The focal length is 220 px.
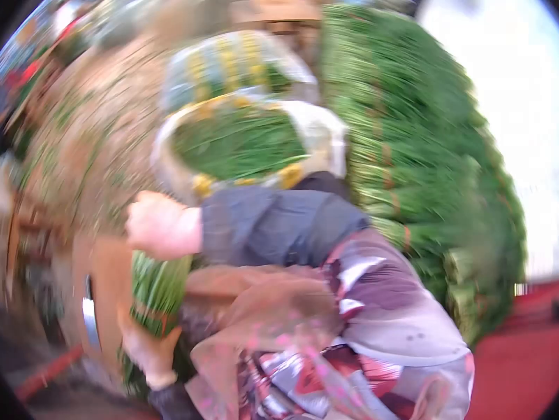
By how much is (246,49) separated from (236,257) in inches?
33.47

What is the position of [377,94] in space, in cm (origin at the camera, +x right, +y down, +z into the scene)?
(36.7, -43.9, 66.7)

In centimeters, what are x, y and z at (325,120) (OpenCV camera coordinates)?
(12.1, -23.6, 52.2)

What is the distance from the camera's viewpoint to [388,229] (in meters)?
0.57

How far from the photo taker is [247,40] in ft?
2.28

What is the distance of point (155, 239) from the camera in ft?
0.75

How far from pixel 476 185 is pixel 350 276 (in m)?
0.85

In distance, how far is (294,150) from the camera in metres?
0.64

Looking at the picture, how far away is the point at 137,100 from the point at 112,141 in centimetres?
28.4

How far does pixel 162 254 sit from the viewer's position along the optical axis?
0.23 m

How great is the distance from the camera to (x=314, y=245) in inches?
9.52

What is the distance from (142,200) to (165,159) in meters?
0.44

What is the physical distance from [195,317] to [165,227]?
0.927 feet

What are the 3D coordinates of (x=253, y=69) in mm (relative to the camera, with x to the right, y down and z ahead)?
(-109, -560, 723)

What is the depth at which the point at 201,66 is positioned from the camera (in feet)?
2.16

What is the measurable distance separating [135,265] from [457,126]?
1257mm

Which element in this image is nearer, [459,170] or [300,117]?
[300,117]

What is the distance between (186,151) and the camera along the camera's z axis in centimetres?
64.9

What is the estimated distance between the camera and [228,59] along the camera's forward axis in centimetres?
68.5

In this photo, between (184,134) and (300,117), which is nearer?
(300,117)
